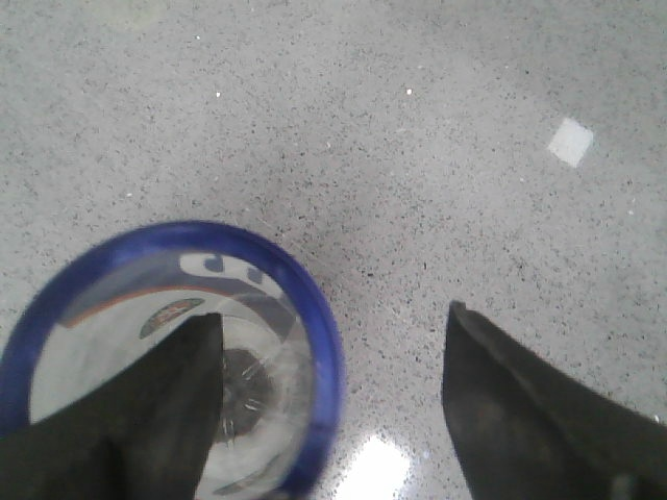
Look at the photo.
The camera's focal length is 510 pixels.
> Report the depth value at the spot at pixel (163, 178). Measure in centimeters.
around 36cm
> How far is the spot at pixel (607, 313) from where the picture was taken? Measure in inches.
around 14in
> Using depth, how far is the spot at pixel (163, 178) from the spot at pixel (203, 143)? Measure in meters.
around 0.04m
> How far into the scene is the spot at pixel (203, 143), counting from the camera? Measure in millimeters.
around 369mm
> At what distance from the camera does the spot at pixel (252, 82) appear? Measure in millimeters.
around 390mm
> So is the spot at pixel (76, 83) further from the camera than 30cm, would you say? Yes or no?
yes
